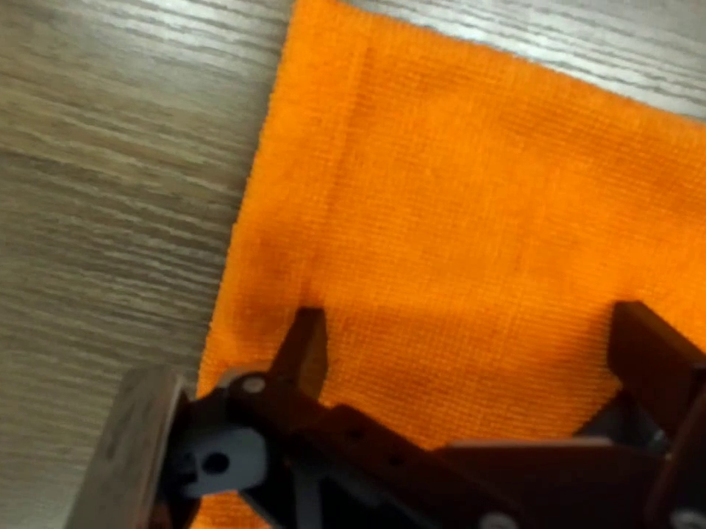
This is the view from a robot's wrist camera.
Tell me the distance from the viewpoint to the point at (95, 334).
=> Around 16.5 cm.
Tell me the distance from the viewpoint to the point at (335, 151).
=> Around 15.0 cm.
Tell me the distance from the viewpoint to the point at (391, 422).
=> Around 16.2 cm.
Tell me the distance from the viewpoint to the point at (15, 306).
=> Around 16.2 cm.
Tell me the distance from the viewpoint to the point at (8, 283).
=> Around 16.1 cm.
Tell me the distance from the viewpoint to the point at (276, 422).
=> Around 10.2 cm.
